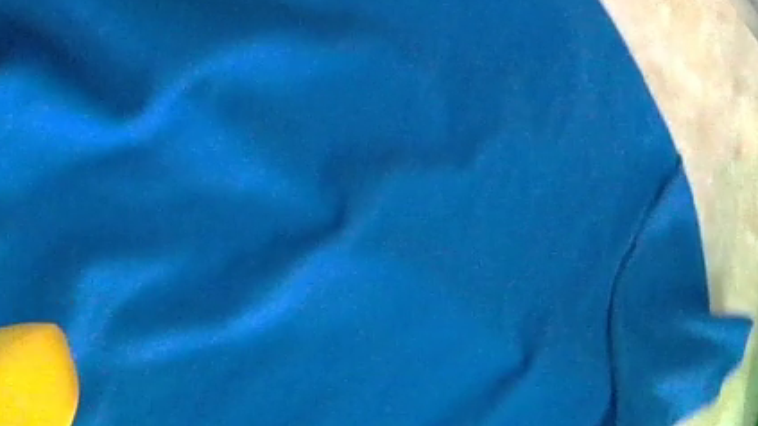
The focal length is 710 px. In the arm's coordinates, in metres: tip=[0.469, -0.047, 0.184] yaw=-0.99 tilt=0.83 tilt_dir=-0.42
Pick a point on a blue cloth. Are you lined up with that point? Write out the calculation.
Blue cloth: pixel (251, 90)
Spot straight below the gripper: (62, 206)
Error right in the picture ≈ 0.062 m
Error up in the picture ≈ 0.034 m
Picture right, in the arm's axes = (cos(yaw), sin(yaw)) = (cos(-0.99), sin(-0.99)) = (0.549, -0.836)
Picture up, in the arm's axes = (-sin(yaw), cos(yaw)) = (0.836, 0.549)
Move = error right * picture right + error up * picture up = 0.062 * (0.549, -0.836) + 0.034 * (0.836, 0.549) = (0.062, -0.033) m
Goal = tip + move = (0.469, -0.047) + (0.062, -0.033) = (0.531, -0.080) m
Distance to move = sqrt(0.062^2 + (-0.033)^2) = 0.070 m
Lined up (within 0.02 m)? 0.070 >= 0.02, so no
